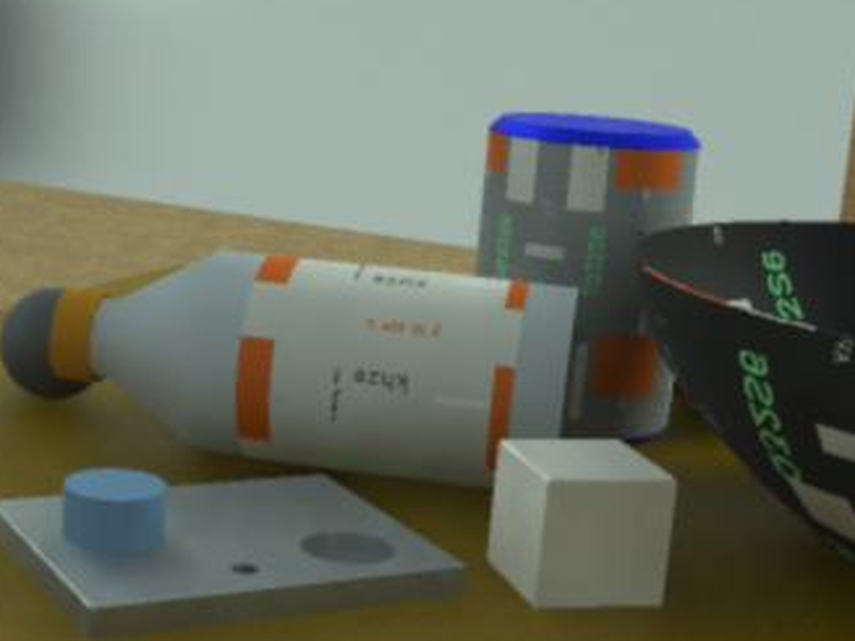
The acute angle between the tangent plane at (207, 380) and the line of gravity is 3 deg.
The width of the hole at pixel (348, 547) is 1.0 in.
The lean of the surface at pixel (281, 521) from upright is 90 deg.
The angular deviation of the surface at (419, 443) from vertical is 26 deg.
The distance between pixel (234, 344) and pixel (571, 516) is 5.2 in.
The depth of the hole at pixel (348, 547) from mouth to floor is 0.2 in.
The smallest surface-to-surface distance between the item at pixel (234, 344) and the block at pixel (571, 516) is 1.2 in.
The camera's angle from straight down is 78 deg.
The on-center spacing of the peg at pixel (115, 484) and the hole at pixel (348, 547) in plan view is 2.4 in.
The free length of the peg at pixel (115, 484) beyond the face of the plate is 0.5 in.
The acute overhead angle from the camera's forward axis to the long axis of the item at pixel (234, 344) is 83 deg.
